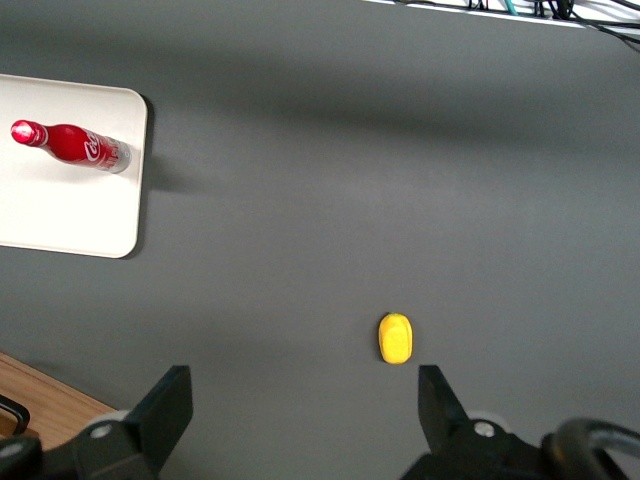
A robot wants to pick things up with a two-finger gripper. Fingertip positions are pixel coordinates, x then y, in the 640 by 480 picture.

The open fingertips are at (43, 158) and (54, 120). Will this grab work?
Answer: Yes

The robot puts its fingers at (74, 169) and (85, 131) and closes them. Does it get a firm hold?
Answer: No

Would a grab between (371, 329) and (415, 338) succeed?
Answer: Yes

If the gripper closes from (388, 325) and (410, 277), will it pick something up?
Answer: No

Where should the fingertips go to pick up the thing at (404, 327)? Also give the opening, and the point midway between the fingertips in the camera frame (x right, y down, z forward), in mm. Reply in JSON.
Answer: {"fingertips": [[371, 335], [414, 335]], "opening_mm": 70, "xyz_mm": [111, 153, 622]}

